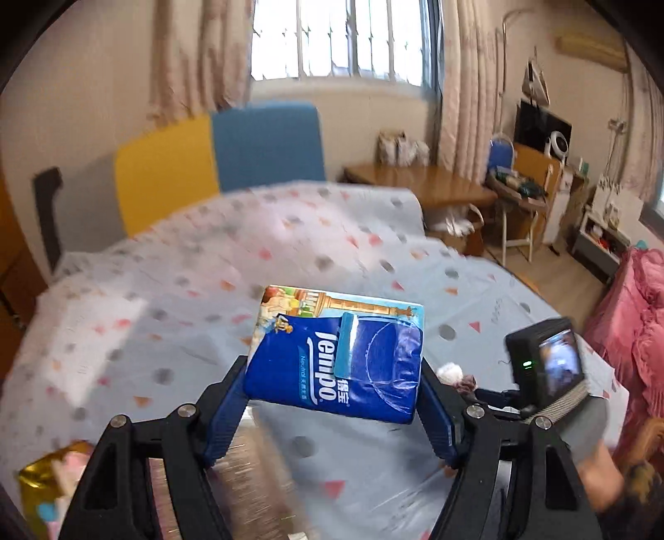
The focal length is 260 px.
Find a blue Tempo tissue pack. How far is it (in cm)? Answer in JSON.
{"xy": [337, 353], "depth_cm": 10.3}
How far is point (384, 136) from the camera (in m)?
1.119
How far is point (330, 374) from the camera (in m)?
0.099
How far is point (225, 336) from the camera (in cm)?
39.4
